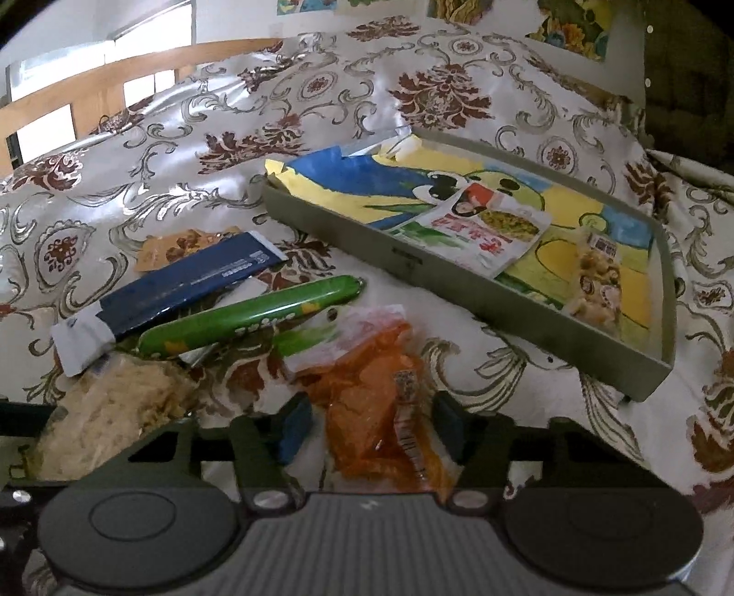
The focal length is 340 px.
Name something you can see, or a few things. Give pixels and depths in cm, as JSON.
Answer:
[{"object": "patterned table", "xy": [459, 78], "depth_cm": 44.2}, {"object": "orange snack bag", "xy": [376, 394], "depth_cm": 14.5}]

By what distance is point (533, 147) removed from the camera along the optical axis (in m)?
0.395

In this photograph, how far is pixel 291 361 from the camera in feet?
0.593

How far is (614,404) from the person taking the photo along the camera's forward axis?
0.136 metres

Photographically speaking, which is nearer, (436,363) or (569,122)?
(436,363)

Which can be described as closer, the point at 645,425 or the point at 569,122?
the point at 645,425

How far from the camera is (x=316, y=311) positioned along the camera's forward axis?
202 mm

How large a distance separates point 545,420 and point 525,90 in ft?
1.755

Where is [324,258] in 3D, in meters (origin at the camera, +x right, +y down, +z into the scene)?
(-0.034, -0.044, 0.244)

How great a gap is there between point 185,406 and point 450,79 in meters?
0.569

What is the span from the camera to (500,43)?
18.42 inches

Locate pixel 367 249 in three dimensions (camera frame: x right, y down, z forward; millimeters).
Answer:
(-3, -49, 238)

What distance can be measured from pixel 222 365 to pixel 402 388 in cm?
10.1

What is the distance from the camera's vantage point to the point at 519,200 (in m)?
0.329

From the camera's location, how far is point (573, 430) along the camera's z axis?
7.6 cm

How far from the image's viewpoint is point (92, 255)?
20.1cm

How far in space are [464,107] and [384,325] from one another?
0.424 meters

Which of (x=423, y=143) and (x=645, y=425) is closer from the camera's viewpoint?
(x=645, y=425)
